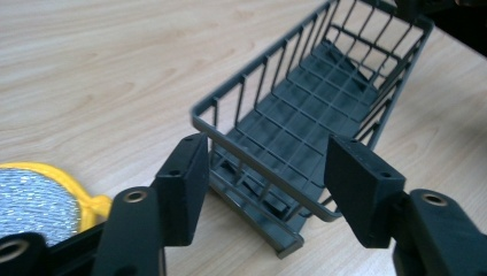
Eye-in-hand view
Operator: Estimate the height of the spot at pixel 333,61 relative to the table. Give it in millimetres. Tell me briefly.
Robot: Relative to the table, the height of the spot at pixel 333,61 is 31 mm.
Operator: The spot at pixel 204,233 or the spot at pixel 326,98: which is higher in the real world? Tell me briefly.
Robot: The one that's higher is the spot at pixel 326,98.
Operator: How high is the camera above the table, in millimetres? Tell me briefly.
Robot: The lens's height over the table is 210 mm.
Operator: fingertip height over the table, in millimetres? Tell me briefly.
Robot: The tool tip's height over the table is 113 mm.
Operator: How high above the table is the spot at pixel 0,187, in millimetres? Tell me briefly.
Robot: Measured up from the table, the spot at pixel 0,187 is at 32 mm.
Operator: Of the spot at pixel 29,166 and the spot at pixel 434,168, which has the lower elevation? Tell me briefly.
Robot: The one that's lower is the spot at pixel 434,168.
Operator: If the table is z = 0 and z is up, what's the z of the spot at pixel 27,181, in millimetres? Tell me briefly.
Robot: The spot at pixel 27,181 is 31 mm above the table.
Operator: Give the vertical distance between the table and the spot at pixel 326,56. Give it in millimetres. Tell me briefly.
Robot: The spot at pixel 326,56 is 33 mm above the table.
